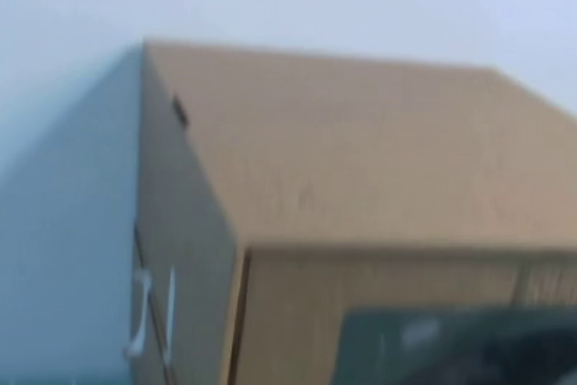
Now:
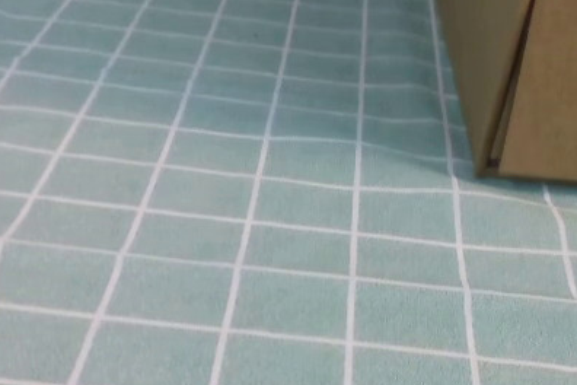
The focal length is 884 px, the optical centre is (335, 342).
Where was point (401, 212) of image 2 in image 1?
out of view
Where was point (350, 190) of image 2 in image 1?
out of view
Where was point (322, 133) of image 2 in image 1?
out of view
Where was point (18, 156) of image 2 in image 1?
out of view
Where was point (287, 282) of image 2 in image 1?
out of view
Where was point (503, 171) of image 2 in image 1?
out of view
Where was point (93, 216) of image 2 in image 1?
out of view
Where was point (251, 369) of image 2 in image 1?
out of view
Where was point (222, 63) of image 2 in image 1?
out of view
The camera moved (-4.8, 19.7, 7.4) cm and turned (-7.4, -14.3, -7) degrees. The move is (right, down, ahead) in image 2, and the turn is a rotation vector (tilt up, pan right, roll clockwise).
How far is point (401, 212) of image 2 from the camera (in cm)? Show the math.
Match in image 1: out of view, so can't triangulate
Depth by eye ≈ 38.5 cm
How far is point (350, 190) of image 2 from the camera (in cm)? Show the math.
Match in image 1: out of view, so can't triangulate
Depth by eye ≈ 39.7 cm
